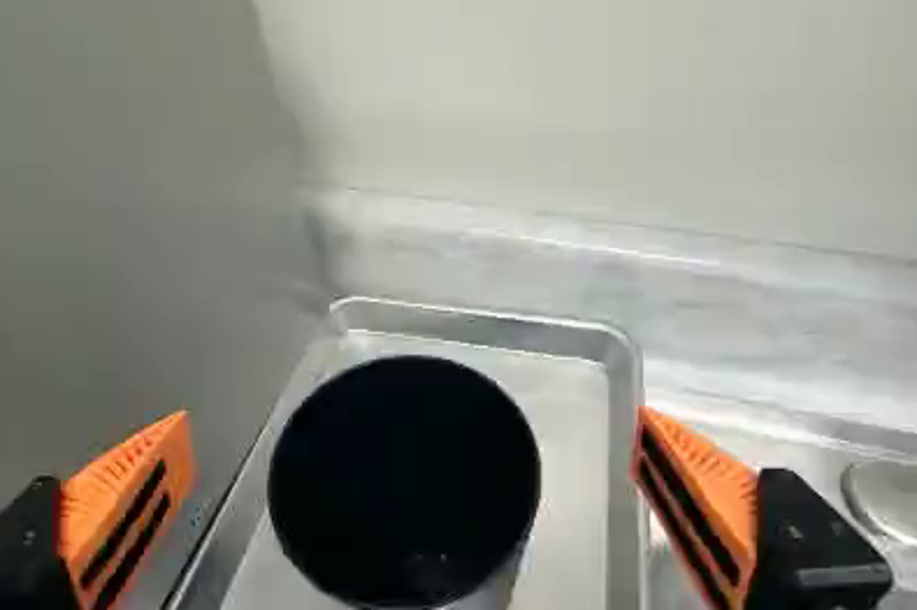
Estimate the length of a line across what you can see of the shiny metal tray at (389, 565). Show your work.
Physical size ≈ 24.2 cm
Opposite edges: (191, 565), (641, 565)
Apparent size = 641 - 191 = 450 px
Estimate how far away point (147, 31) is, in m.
0.21
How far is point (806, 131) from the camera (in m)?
0.30
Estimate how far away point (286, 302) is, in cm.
35.8
